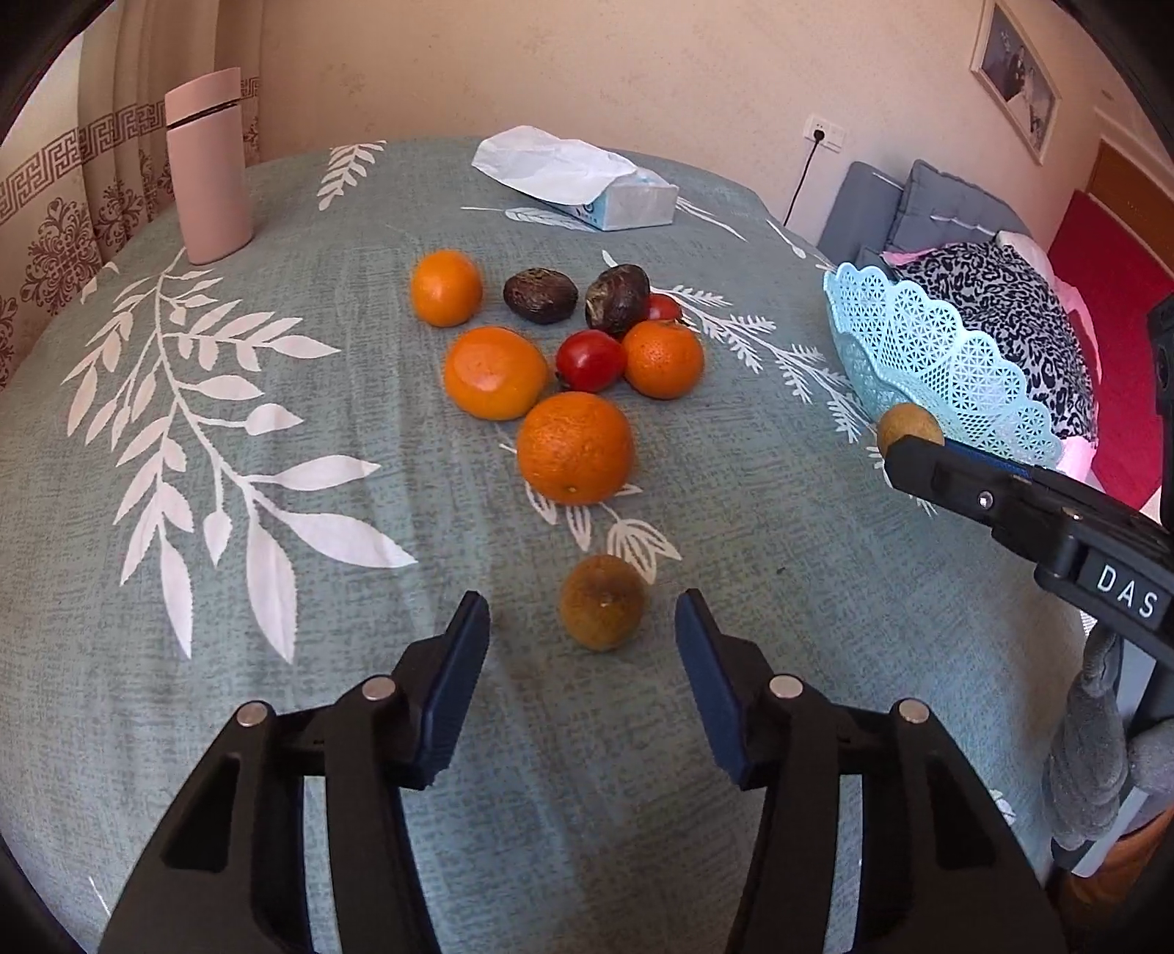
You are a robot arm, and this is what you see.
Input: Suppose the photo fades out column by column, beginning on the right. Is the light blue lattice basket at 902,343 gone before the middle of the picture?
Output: Yes
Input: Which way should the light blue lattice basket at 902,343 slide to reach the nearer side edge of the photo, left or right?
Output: Right
